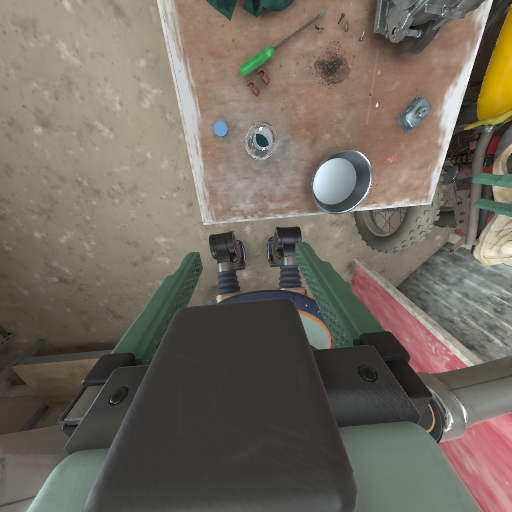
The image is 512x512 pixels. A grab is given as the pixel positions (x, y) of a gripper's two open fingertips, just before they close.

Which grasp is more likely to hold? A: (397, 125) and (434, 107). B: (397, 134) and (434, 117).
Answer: A

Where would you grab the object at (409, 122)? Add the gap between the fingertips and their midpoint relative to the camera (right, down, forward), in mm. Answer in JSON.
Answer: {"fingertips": [[408, 102], [421, 123]], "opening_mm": 64, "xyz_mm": [383, -344, 471]}

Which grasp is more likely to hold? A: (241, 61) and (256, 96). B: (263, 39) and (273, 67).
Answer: B

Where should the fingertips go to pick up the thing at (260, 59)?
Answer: [[278, 35], [283, 52]]

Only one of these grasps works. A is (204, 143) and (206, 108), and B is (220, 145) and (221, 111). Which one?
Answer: B

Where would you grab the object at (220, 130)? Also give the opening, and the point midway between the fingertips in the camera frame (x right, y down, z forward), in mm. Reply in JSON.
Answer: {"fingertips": [[213, 138], [229, 119]], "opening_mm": 57, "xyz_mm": [-85, -310, 478]}

